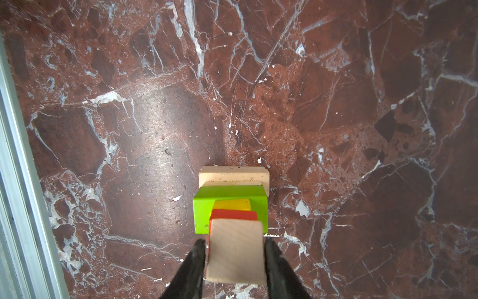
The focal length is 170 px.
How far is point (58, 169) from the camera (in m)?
0.217
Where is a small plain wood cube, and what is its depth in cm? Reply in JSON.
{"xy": [236, 237], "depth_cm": 9.0}
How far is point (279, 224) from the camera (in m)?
0.214
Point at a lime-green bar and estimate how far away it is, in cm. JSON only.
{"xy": [209, 193], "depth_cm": 14.4}
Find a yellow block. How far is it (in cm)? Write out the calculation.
Location: (239, 204)
Edges: (213, 204), (250, 204)
Apparent size = 250 − 213 = 37 px
Actual size ≈ 2.8 cm
Distance from the camera = focal length × actual size / apparent size = 170 × 2.8 / 37 = 12.9 cm
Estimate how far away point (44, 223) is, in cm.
22.8
